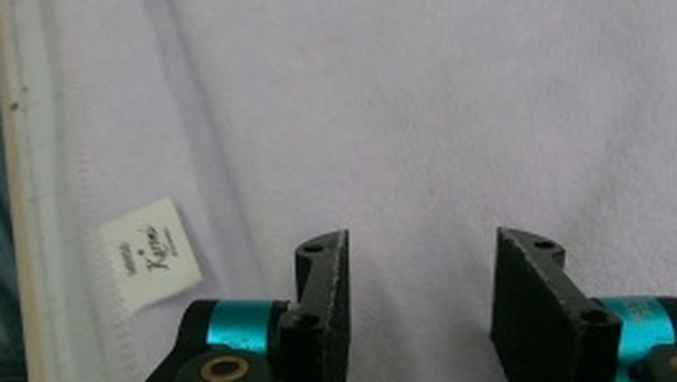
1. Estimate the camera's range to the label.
~15.0cm
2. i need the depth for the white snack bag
Can't see any white snack bag
